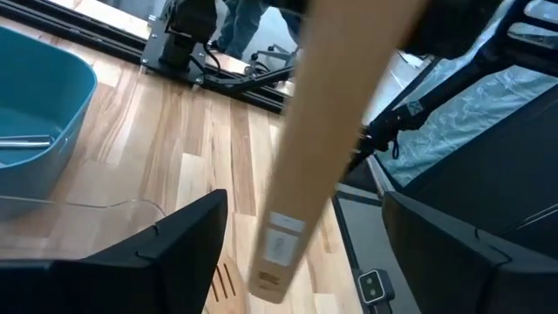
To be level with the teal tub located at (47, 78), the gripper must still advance 0.268 m.
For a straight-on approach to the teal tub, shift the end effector 0.306 m to the left and 0.031 m up.
